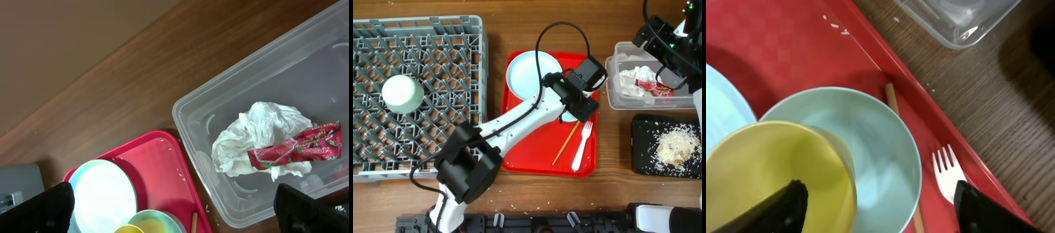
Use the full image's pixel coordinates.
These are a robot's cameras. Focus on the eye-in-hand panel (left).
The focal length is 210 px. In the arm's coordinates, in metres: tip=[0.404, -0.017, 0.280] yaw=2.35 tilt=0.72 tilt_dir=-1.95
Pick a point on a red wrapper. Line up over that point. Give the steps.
Red wrapper: at (301, 150)
Going straight down, the gripper lands at: (230, 171)
Gap right in the picture ≈ 0.102 m
Gap up in the picture ≈ 0.031 m
Picture right, in the arm's axes = (cos(yaw), sin(yaw)) = (cos(2.35), sin(2.35)) = (-0.703, 0.711)
Picture up, in the arm's axes = (-sin(yaw), cos(yaw)) = (-0.711, -0.703)
Move = gap right × picture right + gap up × picture up = 0.102 × (-0.703, 0.711) + 0.031 × (-0.711, -0.703) = (-0.094, 0.051) m
Goal = tip + move = (0.404, -0.017) + (-0.094, 0.051) = (0.310, 0.034) m
Length of the move = √((-0.094)² + 0.051²) = 0.107 m
Lined up before moving (within 0.02 m)? 0.107 ≥ 0.02, so no
